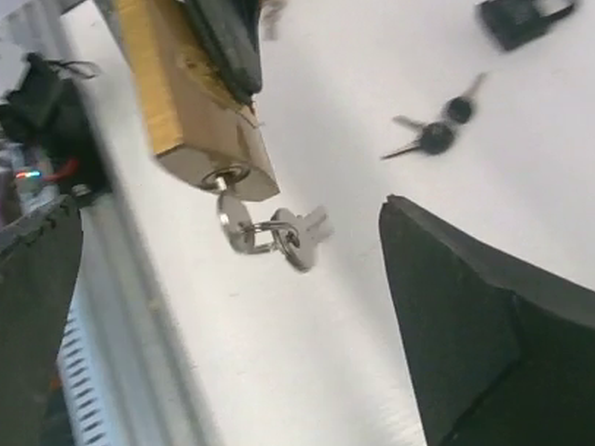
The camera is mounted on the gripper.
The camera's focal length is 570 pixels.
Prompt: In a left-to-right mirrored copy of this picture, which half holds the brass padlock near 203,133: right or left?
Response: right

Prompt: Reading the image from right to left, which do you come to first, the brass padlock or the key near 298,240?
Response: the key

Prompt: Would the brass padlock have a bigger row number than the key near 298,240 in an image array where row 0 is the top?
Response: no

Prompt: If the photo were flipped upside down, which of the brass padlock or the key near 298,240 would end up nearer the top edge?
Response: the key

